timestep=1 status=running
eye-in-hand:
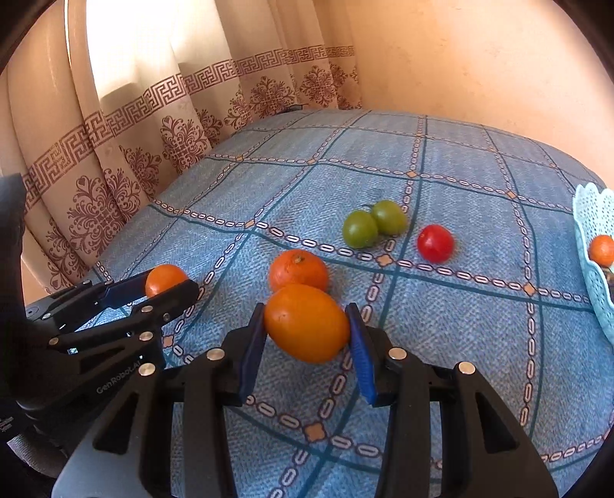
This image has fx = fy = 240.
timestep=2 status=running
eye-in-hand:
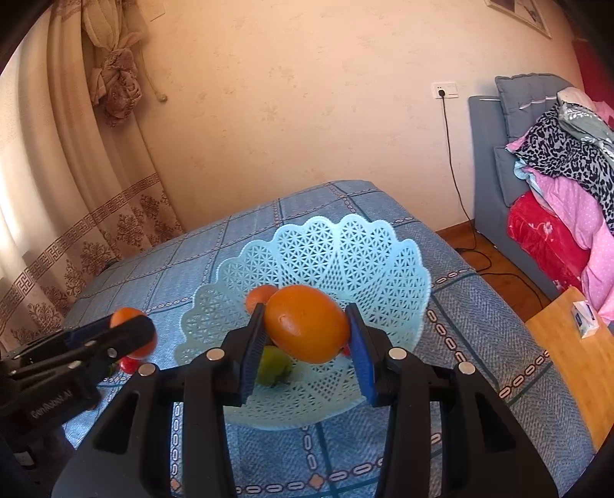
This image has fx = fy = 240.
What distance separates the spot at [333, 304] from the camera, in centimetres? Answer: 10.7
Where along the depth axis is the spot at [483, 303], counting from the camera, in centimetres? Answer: 16.6
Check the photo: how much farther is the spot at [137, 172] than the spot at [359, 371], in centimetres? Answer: 80.8
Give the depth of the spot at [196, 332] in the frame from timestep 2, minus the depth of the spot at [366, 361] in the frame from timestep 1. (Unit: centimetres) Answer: 12.1
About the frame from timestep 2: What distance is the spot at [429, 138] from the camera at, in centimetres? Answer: 101.9
